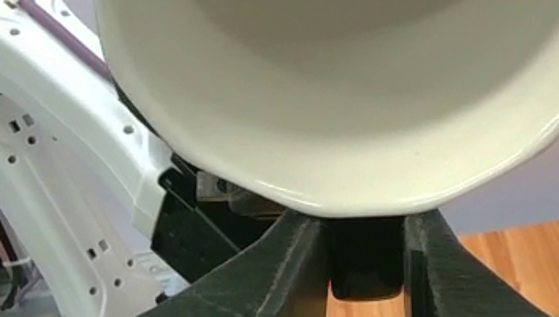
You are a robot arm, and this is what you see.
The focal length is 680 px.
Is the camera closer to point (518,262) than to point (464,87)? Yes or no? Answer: no
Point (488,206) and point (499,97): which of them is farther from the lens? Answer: point (488,206)
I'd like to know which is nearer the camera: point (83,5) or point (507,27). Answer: point (507,27)
